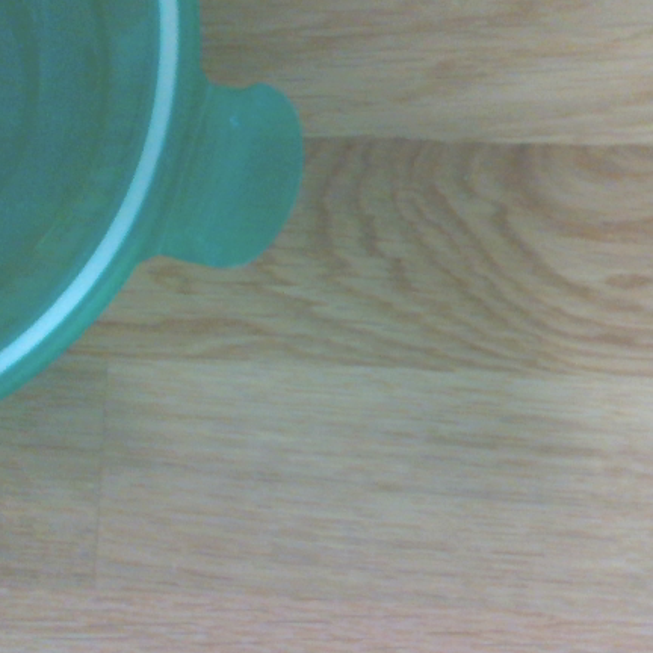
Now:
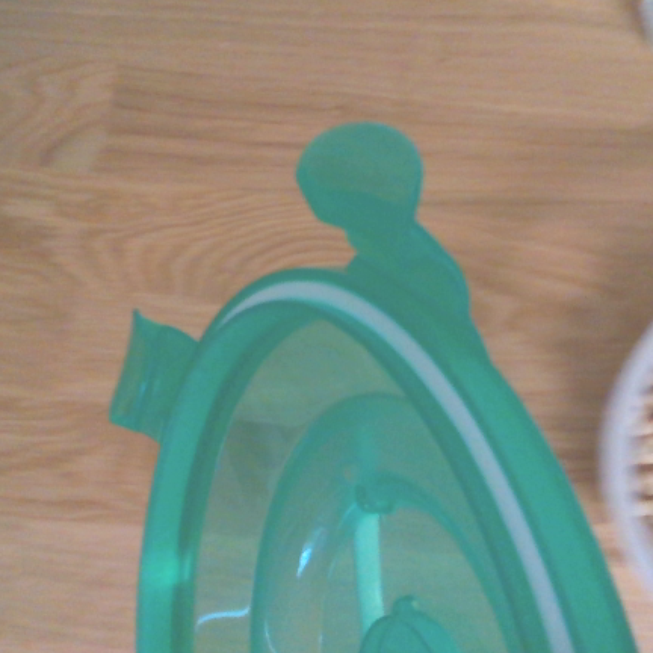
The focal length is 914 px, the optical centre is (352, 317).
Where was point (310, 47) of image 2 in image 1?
out of view
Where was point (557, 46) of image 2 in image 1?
out of view
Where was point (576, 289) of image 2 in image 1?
out of view
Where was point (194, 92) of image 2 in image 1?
out of view
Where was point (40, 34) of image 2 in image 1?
out of view
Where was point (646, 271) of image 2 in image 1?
out of view
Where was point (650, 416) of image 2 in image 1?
out of view
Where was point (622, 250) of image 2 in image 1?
out of view
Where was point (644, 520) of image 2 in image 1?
out of view
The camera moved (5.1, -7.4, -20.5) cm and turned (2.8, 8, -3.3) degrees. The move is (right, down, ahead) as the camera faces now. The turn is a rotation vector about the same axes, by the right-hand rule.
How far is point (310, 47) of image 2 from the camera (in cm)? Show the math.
In image 1: out of view, so can't triangulate
Depth by eye ~ 41.8 cm
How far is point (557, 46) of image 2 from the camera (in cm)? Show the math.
In image 1: out of view, so can't triangulate
Depth by eye ~ 42.7 cm
